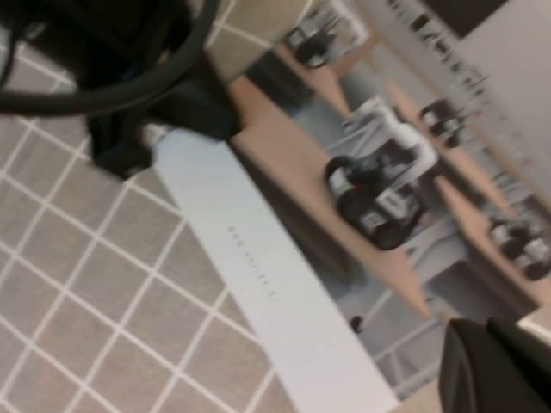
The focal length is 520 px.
Report the depth value at pixel <208, 166>.
1. 471 mm
2. 319 mm
2
Estimate the distance from the camera to pixel <327, 247>.
1. 131 mm
2. 436 mm
3. 292 mm
4. 196 mm
3
Not the pixel distance, the real one: how far is pixel <143, 372> from pixel <208, 166>?
1. 129 mm
2. 65 mm
1
Depth estimate for pixel <194, 85>, please.
1. 262 mm
2. 171 mm
1
What distance is there between pixel <193, 368> and pixel <374, 228>?
1. 76 mm
2. 131 mm
2
Estimate the distance from the camera to pixel <193, 368>.
1. 303 mm
2. 142 mm
1
